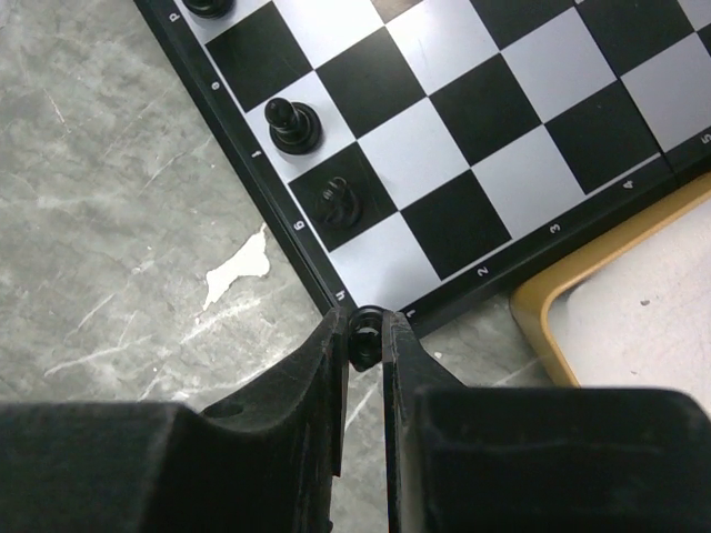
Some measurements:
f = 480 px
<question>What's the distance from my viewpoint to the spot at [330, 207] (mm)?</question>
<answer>180 mm.</answer>
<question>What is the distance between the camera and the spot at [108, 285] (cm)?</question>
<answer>21.8 cm.</answer>
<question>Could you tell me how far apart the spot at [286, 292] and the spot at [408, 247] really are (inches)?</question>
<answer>2.3 in.</answer>
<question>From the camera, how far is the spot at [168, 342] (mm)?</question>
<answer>216 mm.</answer>
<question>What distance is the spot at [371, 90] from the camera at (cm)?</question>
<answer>18.3 cm.</answer>
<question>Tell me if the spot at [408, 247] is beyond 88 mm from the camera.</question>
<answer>Yes.</answer>
